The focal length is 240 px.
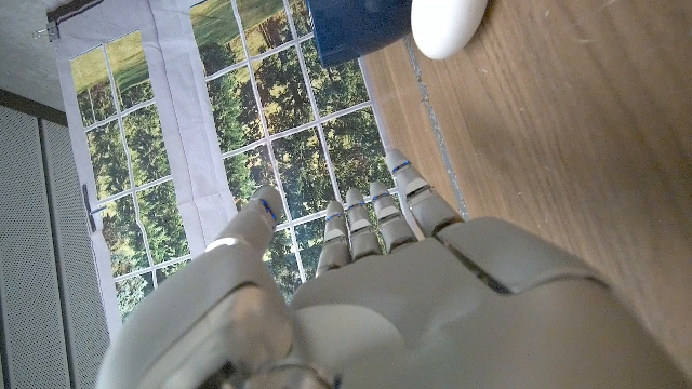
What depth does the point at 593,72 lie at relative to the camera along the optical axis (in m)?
0.105

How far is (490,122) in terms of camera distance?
0.180m

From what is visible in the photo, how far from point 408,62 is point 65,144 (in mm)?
1672

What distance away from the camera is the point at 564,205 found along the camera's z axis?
0.446 feet

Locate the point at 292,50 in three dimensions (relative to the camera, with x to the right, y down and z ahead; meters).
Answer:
(-0.118, -0.339, 0.595)

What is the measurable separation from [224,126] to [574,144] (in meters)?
0.653

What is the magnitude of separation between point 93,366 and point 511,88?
143.4cm

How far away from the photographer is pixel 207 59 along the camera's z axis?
625 millimetres

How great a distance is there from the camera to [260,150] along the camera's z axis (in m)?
0.591

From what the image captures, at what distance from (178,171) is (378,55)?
1.791 feet

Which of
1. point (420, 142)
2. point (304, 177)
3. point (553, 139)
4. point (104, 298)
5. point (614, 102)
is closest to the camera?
point (614, 102)

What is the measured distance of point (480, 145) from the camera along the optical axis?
7.84 inches

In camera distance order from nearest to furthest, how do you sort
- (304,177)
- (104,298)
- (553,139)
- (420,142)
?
1. (553,139)
2. (420,142)
3. (304,177)
4. (104,298)

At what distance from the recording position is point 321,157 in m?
0.568

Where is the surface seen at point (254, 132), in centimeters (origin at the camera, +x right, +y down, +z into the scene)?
(-21.2, -15.3, 59.6)

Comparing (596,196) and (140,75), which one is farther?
(140,75)

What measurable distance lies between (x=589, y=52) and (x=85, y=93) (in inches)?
39.69

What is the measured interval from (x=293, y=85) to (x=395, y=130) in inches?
11.42

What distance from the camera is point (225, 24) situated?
623 mm

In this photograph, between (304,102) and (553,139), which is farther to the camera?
(304,102)

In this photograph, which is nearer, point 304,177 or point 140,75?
point 304,177

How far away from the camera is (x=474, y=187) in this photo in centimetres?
22.8

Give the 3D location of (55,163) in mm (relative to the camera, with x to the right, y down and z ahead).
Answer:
(-1317, -154, 1120)
